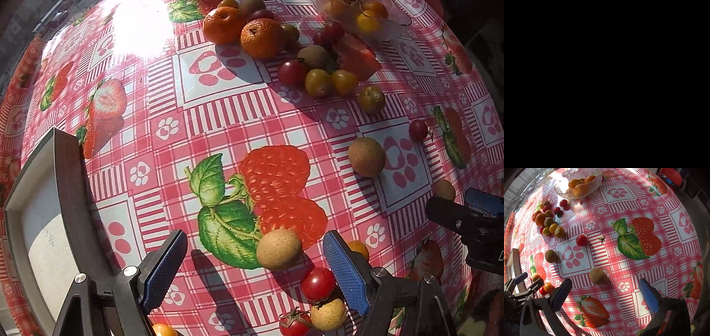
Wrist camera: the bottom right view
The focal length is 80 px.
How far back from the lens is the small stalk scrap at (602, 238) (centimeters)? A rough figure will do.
13
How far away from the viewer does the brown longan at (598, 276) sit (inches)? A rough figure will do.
4
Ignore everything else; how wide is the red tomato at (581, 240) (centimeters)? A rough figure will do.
2
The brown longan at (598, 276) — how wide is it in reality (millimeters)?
24
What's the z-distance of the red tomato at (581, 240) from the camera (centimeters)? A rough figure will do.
12
